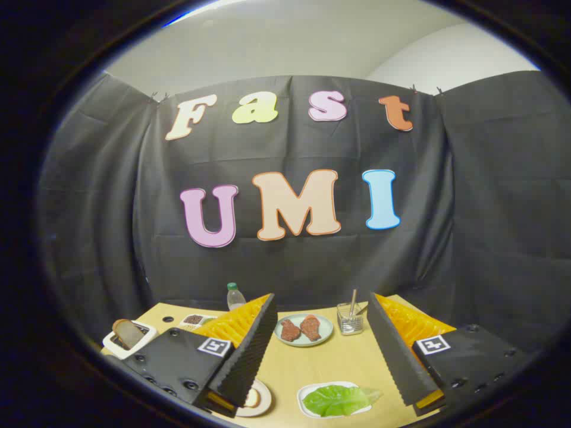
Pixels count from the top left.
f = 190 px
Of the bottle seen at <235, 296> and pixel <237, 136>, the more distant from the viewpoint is pixel <237, 136>.
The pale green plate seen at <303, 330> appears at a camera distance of 556 mm.
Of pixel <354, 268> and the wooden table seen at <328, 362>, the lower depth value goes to the wooden table seen at <328, 362>.
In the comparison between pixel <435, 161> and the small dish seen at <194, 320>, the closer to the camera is the small dish seen at <194, 320>.
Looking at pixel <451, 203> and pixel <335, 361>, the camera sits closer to pixel <335, 361>.
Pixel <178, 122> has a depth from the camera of 883 mm.
